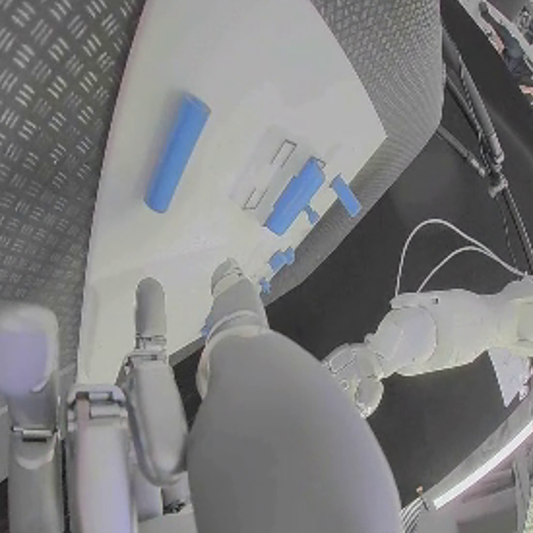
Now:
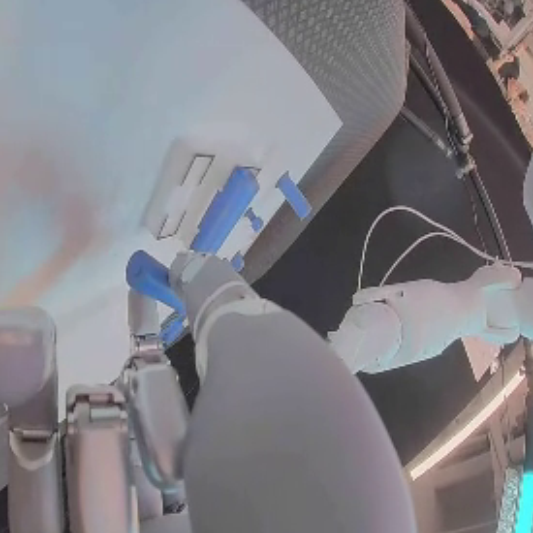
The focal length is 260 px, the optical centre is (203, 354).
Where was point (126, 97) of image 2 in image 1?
[247, 85]
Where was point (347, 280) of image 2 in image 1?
[386, 284]
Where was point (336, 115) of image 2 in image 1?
[382, 126]
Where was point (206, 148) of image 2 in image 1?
[292, 136]
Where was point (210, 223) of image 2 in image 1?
[284, 203]
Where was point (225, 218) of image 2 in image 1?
[295, 203]
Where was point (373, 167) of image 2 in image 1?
[412, 180]
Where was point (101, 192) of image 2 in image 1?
[213, 156]
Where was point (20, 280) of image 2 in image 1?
[136, 215]
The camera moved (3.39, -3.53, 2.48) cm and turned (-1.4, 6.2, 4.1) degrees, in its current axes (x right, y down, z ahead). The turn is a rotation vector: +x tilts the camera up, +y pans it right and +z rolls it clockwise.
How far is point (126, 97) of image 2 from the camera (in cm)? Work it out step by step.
Match in image 1: (247, 85)
Lens distortion: too large to triangulate
Depth by eye ≈ 8.3 cm
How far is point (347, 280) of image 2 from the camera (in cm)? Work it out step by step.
Match in image 1: (386, 284)
Lens distortion: too large to triangulate
Depth by eye ≈ 70.0 cm
